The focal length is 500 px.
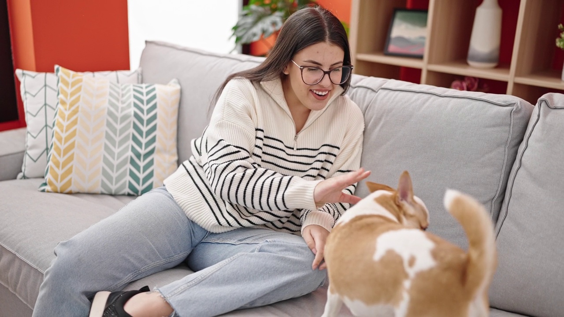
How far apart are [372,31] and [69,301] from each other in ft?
6.55

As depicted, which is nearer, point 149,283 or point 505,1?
point 149,283

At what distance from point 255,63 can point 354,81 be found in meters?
0.42

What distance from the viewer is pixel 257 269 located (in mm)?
1228

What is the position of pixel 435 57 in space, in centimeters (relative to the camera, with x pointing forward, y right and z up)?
(235, 72, 47)

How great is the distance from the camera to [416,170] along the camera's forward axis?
142 centimetres

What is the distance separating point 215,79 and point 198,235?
72 cm

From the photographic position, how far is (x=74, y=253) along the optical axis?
126 centimetres

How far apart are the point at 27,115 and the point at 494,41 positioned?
1977mm

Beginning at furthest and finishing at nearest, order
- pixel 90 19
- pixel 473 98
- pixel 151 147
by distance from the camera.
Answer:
pixel 90 19 → pixel 151 147 → pixel 473 98

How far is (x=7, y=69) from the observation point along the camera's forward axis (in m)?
2.27

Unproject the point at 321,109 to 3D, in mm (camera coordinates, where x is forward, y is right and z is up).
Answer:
(1460, 115, 142)

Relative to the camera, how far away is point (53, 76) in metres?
1.98

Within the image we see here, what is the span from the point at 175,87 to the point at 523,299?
1.42 meters

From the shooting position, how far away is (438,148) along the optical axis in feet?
4.61

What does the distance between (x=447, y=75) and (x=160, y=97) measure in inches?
55.6

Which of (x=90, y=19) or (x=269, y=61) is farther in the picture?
(x=90, y=19)

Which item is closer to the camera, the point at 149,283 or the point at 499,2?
the point at 149,283

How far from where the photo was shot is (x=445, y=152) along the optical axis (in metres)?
1.39

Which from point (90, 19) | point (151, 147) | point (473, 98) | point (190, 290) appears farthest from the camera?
point (90, 19)

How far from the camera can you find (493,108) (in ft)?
4.51

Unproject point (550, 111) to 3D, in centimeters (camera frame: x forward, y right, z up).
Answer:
(130, 70, 12)

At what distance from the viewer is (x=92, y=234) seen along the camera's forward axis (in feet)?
4.31
